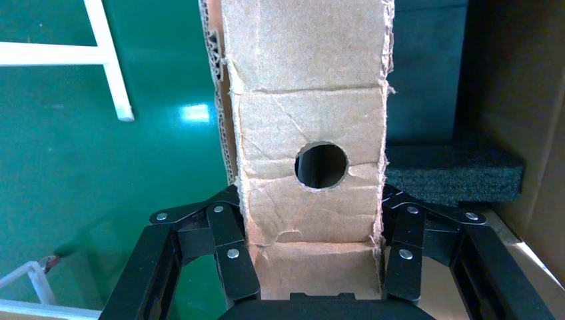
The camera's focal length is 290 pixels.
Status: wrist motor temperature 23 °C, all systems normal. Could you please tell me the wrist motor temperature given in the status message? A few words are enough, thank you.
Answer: It is 23 °C.
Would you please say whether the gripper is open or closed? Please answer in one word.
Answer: Open
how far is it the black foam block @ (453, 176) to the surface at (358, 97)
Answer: 292 millimeters.
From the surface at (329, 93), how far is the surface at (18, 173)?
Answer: 2308 millimeters.
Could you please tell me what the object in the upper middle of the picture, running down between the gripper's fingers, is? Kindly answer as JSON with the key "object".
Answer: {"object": "piece of cardboard with a round hole"}
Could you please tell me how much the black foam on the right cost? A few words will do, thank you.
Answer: Sorry, the photo can't show that.
